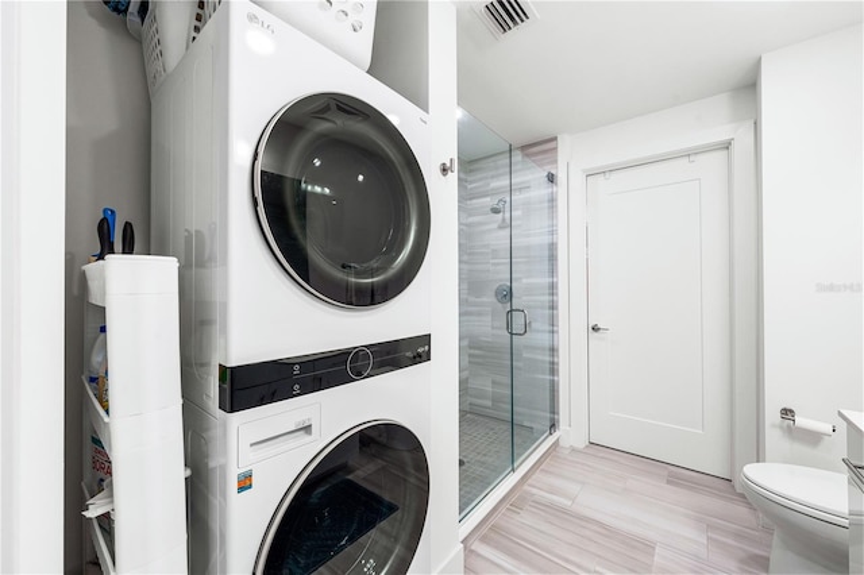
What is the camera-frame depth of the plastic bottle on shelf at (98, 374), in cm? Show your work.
Edge pixels: (102, 324), (104, 411)
Real size across the line of sight ≈ 22.0 cm
Size in pixels = √((104 - 102)² + (411 - 324)²) = 87 px
Focal length ≈ 360 px
Depth = focal length · real size / size in pixels = 360 · 22.0 / 87 = 91.0 cm
